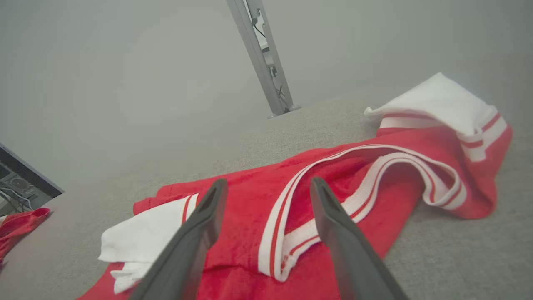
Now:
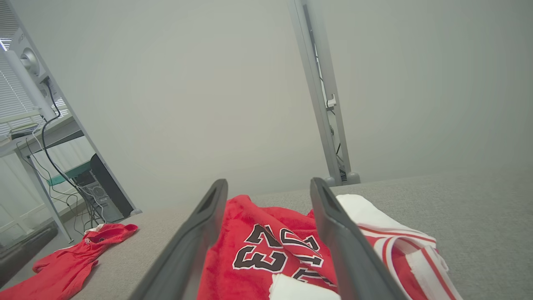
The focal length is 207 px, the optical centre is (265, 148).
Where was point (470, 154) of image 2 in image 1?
[403, 69]
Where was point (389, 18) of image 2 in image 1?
out of view
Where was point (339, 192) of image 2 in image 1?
[274, 122]
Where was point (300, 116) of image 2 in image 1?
[229, 47]
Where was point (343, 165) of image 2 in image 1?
[284, 100]
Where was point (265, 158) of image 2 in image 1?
[200, 106]
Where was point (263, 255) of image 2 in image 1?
hidden
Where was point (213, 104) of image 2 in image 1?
[117, 46]
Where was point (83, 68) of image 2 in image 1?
out of view
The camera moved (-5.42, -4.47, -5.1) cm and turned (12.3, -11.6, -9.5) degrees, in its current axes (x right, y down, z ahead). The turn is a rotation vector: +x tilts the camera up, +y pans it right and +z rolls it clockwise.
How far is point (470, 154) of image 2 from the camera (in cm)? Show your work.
Match in image 1: (403, 69)
Lens distortion: too large to triangulate
Depth by eye ≈ 53.7 cm
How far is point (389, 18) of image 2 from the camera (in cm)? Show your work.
Match in image 1: out of view, so can't triangulate
Depth by eye ≈ 47.8 cm
